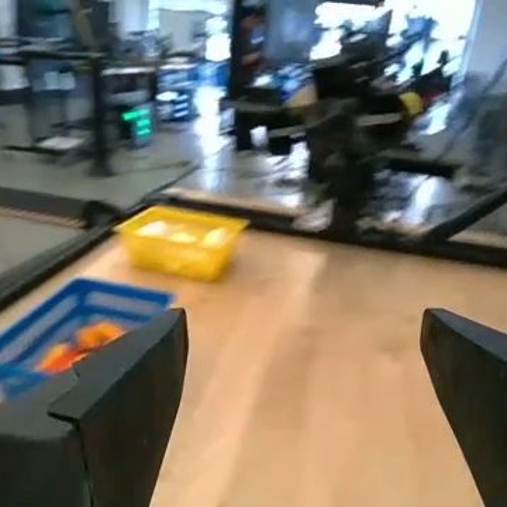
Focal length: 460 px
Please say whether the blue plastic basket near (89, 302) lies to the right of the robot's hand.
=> no
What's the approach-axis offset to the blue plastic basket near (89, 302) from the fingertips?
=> 0.335 metres
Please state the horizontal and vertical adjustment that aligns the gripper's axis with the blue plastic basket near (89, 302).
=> left by 0.194 metres, down by 0.150 metres
